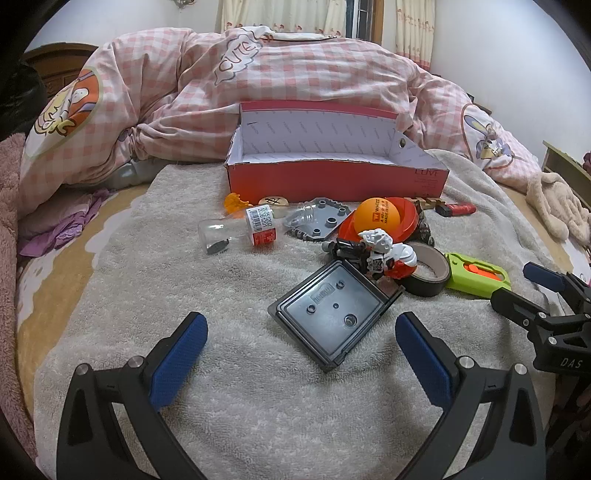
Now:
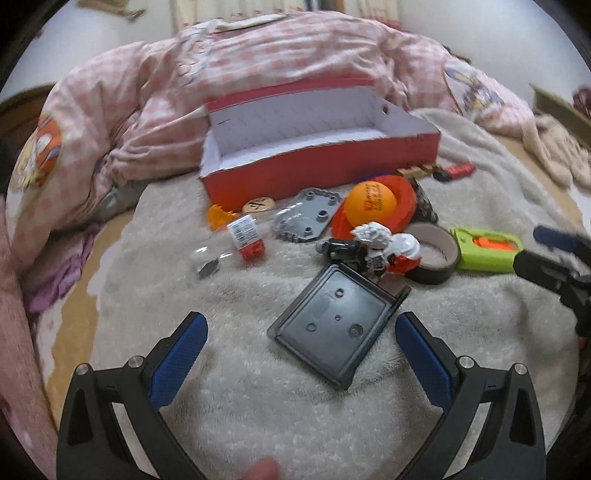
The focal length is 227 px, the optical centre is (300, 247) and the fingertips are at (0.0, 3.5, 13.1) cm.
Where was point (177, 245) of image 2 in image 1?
[189, 222]
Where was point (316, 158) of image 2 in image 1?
[333, 171]
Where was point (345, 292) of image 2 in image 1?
[345, 285]
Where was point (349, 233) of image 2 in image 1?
[356, 235]
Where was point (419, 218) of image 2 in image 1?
[417, 239]
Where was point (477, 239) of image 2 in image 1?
[467, 265]
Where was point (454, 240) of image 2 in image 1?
[446, 262]
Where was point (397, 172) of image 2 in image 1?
[404, 198]
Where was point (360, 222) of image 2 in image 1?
[367, 228]
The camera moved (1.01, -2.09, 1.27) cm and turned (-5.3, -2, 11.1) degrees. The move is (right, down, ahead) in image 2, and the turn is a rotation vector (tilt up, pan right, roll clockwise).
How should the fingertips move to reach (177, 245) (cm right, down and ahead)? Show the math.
In image 1: (189, 222)
Lens distortion: large, but it mostly cancels out here
Without the rotation = (189, 222) rotated by (5.3, 2, -11.1) degrees = (193, 222)
Disparity in y = 222 − 245 = -23 px
Pixels from centre = 222 − 247 = -25 px
Depth = (focal length × move down − pixels from centre × move ahead) / disparity = (227 × (-2.09) − (-25) × 1.27) / (-23) = (-474.43 − (-31.75)) / (-23) = -442.68 / (-23) = 19.2 cm
Right of the camera ≈ -11.6 cm
Down from the camera ≈ -0.2 cm
Offset = (right, down, depth) − fingertips = (-11.6, -0.2, 19.2) − (0.0, 3.5, 13.1) = (-11.6, -3.7, 6.1) cm
Is that point where the fingertips would close? no
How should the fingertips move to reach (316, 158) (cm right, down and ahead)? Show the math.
In image 1: (333, 171)
Lens distortion: small
Without the rotation = (333, 171) rotated by (5.3, 2, -11.1) degrees = (324, 141)
Disparity in y = 141 − 158 = -17 px
Pixels from centre = 141 − 247 = -106 px
Depth = (focal length × move down − pixels from centre × move ahead) / disparity = (227 × (-2.09) − (-106) × 1.27) / (-17) = (-474.43 − (-134.62)) / (-17) = -339.81 / (-17) = 20.0 cm
Right of the camera ≈ 1.4 cm
Down from the camera ≈ -8.2 cm
Offset = (right, down, depth) − fingertips = (1.4, -8.2, 20.0) − (0.0, 3.5, 13.1) = (1.4, -11.7, 6.9) cm
Is that point where the fingertips would close? no
